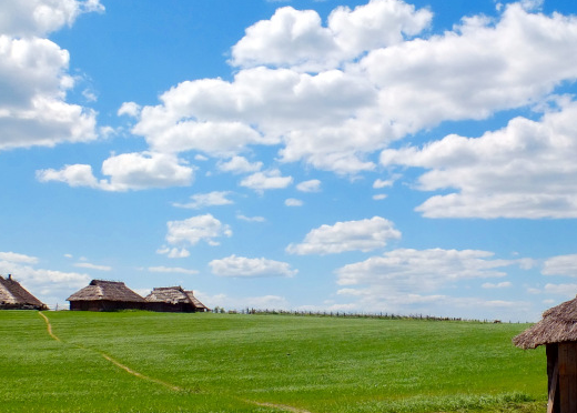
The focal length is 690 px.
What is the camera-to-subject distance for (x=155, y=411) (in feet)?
73.7

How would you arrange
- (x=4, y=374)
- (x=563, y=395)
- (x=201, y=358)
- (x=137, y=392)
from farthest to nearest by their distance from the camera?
(x=201, y=358), (x=4, y=374), (x=137, y=392), (x=563, y=395)

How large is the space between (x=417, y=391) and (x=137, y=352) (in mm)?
21693

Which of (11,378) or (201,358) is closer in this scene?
(11,378)

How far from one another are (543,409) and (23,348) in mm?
35198

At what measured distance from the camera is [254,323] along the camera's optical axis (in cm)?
6876

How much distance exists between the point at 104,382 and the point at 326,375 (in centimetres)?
1009

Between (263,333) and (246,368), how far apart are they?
18.5 m

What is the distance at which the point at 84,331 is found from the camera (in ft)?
200

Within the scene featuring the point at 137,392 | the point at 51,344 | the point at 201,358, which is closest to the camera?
the point at 137,392

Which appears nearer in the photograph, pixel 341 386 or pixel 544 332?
pixel 544 332

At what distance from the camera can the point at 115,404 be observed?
2472cm

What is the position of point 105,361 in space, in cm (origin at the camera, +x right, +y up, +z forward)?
(-998, -856, 4008)

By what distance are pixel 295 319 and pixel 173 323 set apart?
16786 millimetres

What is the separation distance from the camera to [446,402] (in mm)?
23998

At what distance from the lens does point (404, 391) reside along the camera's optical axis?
28.5 metres

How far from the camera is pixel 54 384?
3070cm

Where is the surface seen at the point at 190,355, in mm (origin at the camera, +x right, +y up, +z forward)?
(-5730, -8903, 42622)

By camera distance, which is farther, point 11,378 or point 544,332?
point 11,378

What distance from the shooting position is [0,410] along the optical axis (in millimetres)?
23619

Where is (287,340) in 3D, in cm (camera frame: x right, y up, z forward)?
(9, -955, 5018)

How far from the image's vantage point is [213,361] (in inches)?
1576

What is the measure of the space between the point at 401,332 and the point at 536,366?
20.0 m
